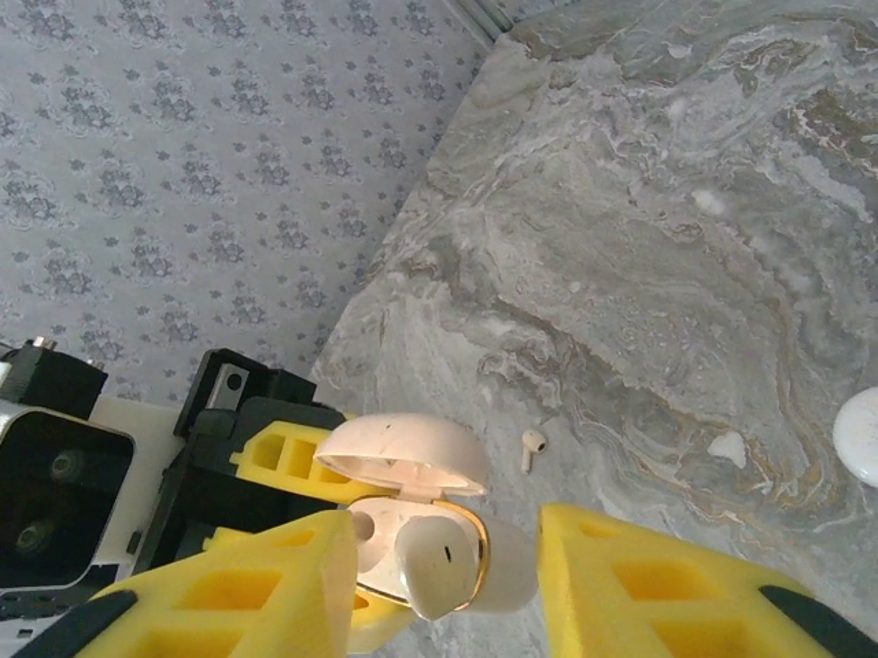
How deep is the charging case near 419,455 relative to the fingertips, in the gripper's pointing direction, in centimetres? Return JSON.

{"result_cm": 2.6}

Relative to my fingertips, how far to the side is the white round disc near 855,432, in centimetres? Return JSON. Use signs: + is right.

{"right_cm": 18.9}

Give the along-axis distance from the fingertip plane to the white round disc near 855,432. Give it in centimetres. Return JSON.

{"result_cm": 13.0}

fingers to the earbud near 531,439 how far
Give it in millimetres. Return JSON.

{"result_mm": 314}

